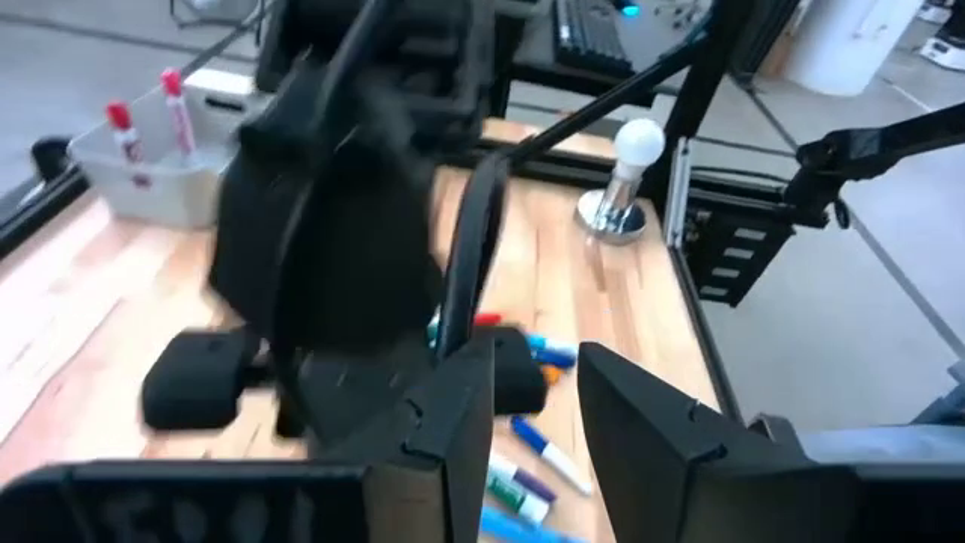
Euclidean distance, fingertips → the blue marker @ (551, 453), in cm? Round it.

33

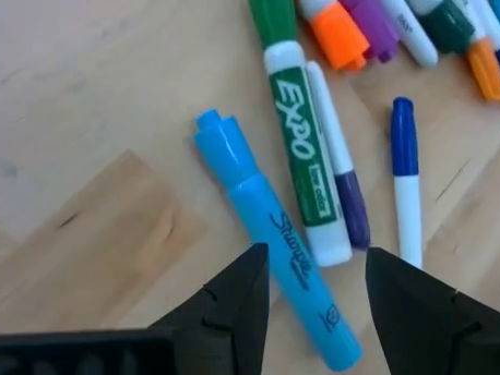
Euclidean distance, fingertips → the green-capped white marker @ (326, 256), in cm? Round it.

4

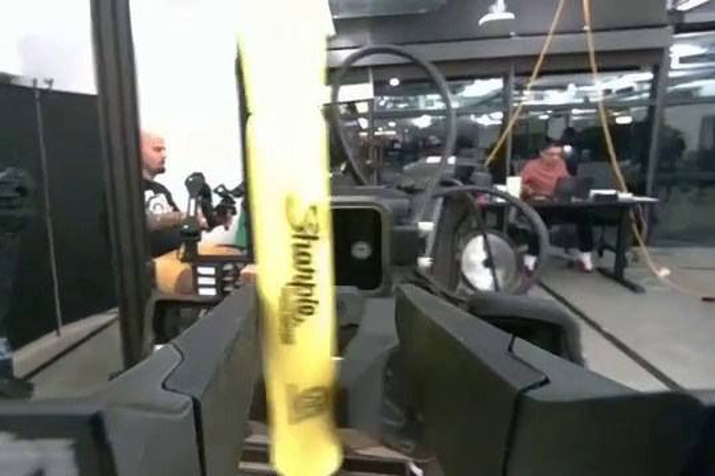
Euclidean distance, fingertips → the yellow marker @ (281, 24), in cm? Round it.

7

